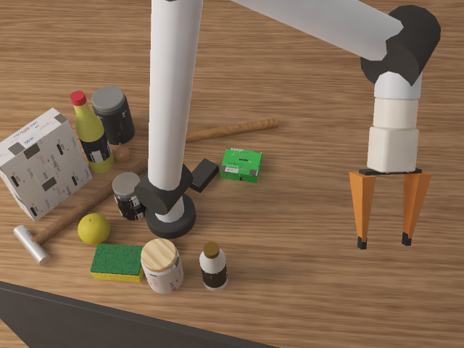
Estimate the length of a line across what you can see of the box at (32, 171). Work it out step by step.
Physical size: about 17.2 cm
Edge pixels: (8, 188), (77, 142)
Apparent size = sqrt((77 - 8)^2 + (188 - 142)^2) = 83 px
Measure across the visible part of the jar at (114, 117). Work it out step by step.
Physical size: about 14.7 cm
Edge pixels: (104, 87), (123, 143)
Apparent size = sqrt((123 - 104)^2 + (143 - 87)^2) = 59 px
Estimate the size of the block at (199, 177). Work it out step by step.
Physical size: about 8.1 cm
Edge pixels: (191, 188), (213, 162)
Apparent size = sqrt((213 - 191)^2 + (188 - 162)^2) = 34 px
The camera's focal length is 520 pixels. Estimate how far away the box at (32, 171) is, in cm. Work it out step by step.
Depth = focal length * physical size / apparent size = 520 * 17.2 / 83 = 107.8 cm
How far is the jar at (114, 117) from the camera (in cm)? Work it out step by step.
Depth = focal length * physical size / apparent size = 520 * 14.7 / 59 = 129.6 cm
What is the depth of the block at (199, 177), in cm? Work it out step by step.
Depth = focal length * physical size / apparent size = 520 * 8.1 / 34 = 123.9 cm
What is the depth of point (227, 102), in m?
1.398
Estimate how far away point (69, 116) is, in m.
1.387
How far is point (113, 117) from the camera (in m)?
1.235
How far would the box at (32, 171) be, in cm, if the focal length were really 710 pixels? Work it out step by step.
Depth = focal length * physical size / apparent size = 710 * 17.2 / 83 = 147.1 cm
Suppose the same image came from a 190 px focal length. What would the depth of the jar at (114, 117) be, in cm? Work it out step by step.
Depth = focal length * physical size / apparent size = 190 * 14.7 / 59 = 47.3 cm
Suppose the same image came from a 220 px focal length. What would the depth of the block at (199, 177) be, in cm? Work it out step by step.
Depth = focal length * physical size / apparent size = 220 * 8.1 / 34 = 52.4 cm
